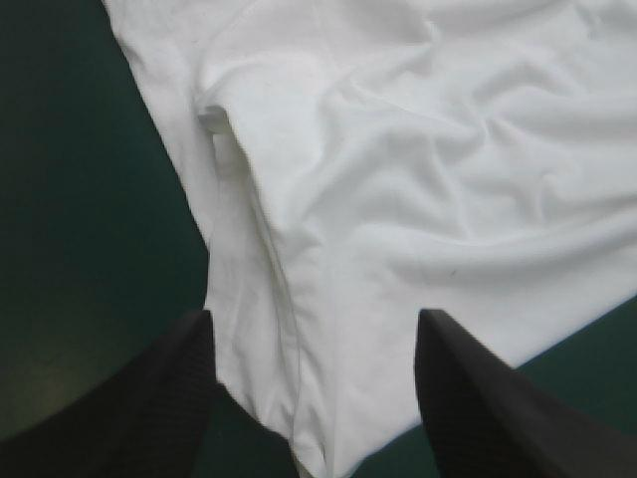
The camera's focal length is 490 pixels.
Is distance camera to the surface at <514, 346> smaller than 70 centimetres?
Yes
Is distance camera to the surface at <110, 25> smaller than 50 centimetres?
Yes
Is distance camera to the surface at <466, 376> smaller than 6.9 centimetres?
No
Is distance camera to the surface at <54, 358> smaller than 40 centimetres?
Yes
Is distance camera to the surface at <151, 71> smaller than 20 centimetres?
No
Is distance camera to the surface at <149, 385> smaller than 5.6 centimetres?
No
